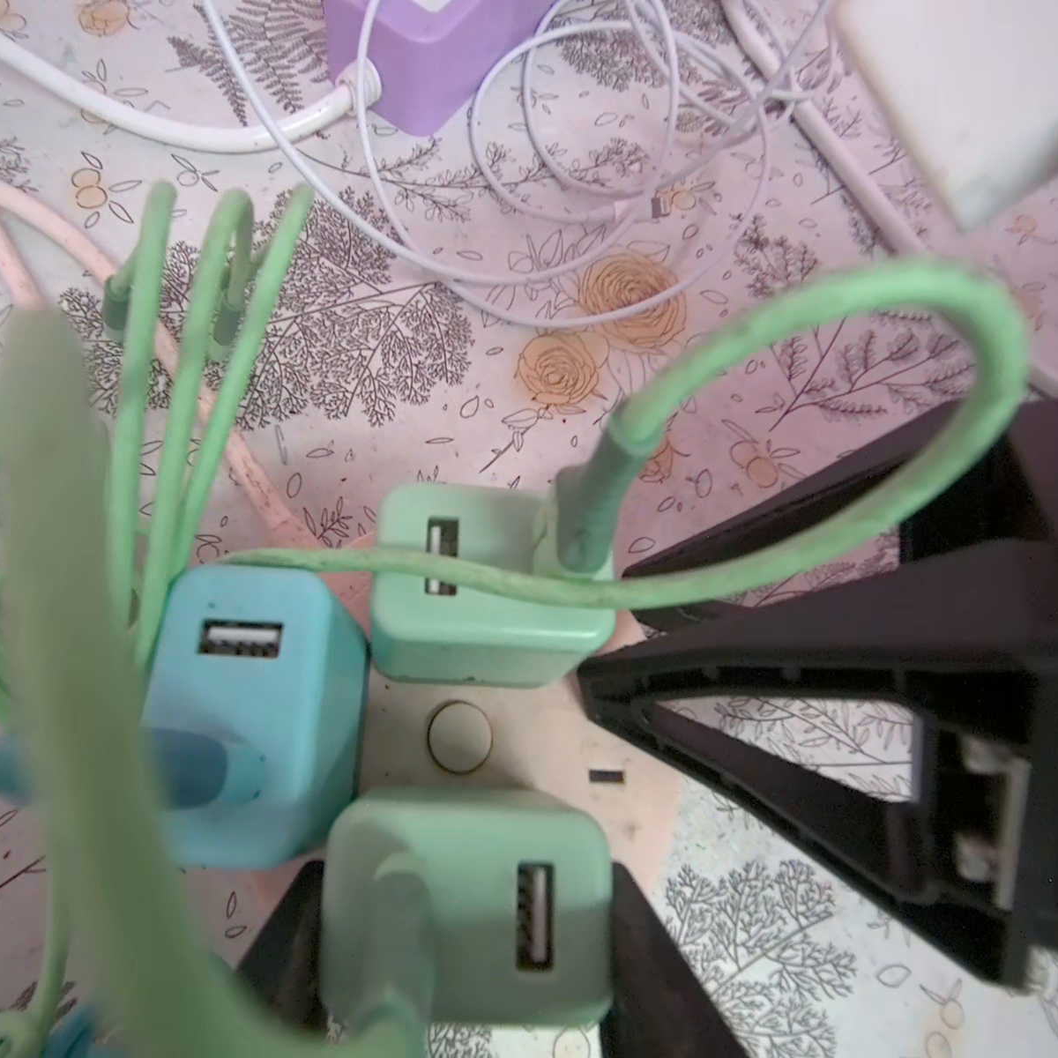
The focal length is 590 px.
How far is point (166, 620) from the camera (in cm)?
10.5
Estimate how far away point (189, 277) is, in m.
0.191
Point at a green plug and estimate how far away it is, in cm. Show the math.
Pixel: (496, 926)
Edges: (322, 911), (610, 909)
Apparent span = √((610 − 322)² + (911 − 909)²) = 288 px
Actual span ≈ 3.9 cm
Distance from the camera = focal length × actual span ÷ apparent span = 590 × 3.9 ÷ 288 = 8.0 cm
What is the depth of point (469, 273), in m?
0.196
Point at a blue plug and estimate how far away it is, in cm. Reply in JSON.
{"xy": [252, 723], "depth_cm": 9.8}
